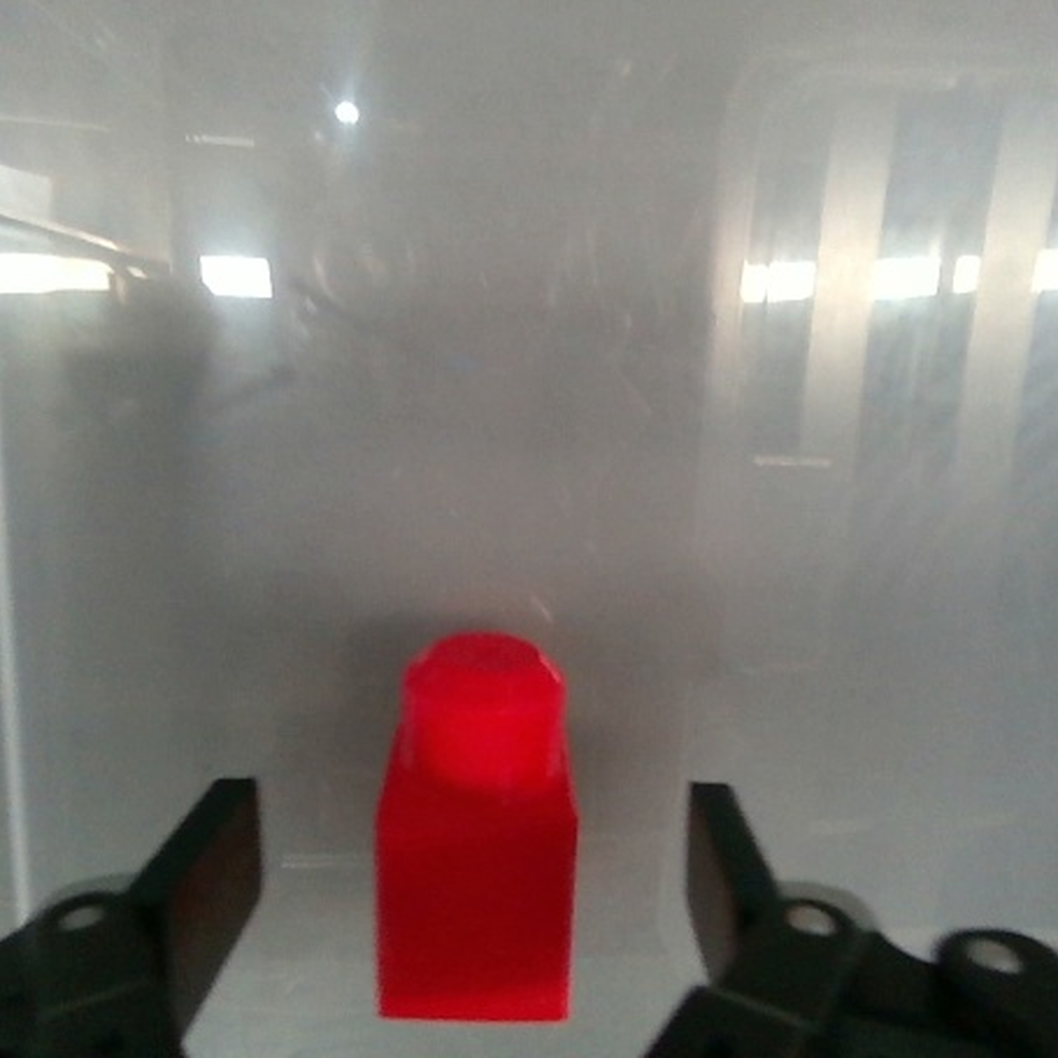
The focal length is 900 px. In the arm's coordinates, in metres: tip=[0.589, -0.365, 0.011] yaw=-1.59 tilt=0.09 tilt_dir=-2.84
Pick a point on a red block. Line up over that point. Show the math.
Red block: pixel (477, 921)
Where the gripper would land: (471, 850)
Gap right in the picture ≈ 0.002 m
Gap up in the picture ≈ 0.006 m, ignoring height (the point only appears below the landing spot because of the viewpoint)
Picture right, in the arm's axes = (cos(yaw), sin(yaw)) = (cos(-1.59), sin(-1.59)) = (-0.019, -1.000)
Picture up, in the arm's axes = (-sin(yaw), cos(yaw)) = (1.000, -0.019)
Move = gap right × picture right + gap up × picture up = 0.002 × (-0.019, -1.000) + 0.006 × (1.000, -0.019) = (0.006, -0.002) m
New position = tip + move = (0.589, -0.365) + (0.006, -0.002) = (0.595, -0.367) m
Distance to move = √(0.006² + (-0.002)²) = 0.006 m
Lined up before moving (within 0.02 m)? 0.006 < 0.02, so yes
